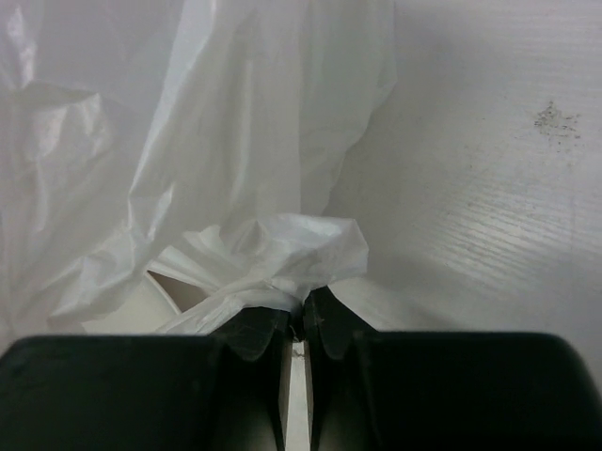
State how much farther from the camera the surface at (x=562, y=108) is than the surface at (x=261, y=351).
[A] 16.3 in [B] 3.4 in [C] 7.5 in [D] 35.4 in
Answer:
B
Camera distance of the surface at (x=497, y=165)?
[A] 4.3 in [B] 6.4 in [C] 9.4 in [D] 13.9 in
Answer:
B
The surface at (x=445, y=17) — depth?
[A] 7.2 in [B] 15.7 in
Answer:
A
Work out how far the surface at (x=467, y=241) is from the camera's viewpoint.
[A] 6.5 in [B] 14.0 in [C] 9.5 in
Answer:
A
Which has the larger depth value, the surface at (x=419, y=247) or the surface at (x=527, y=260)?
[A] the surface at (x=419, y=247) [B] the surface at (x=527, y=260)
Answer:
A
